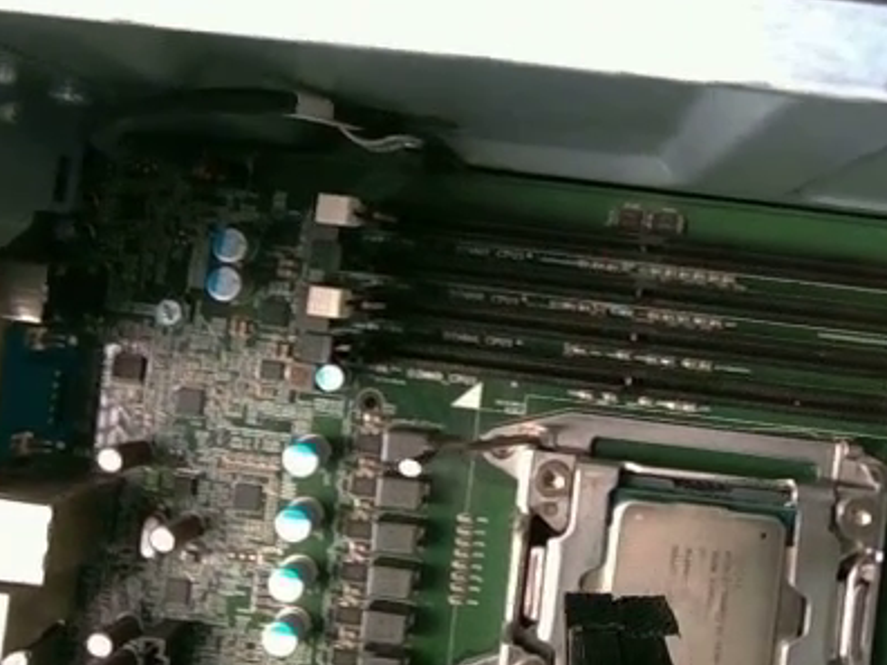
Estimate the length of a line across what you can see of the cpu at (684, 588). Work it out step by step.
Physical size ≈ 4.1 cm
Edges: (601, 573), (778, 606)
Apparent size = √((778 − 601)² + (606 − 573)²) = 180 px
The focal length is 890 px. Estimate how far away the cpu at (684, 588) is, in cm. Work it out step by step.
Distance from the camera = focal length × physical size ÷ apparent size = 890 × 4.1 ÷ 180 = 20.3 cm
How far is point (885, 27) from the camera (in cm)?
5.9
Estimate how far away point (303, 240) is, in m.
0.209
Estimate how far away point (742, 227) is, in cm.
20.6
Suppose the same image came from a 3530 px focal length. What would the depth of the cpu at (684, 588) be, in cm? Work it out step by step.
Distance from the camera = focal length × physical size ÷ apparent size = 3530 × 4.1 ÷ 180 = 80.4 cm
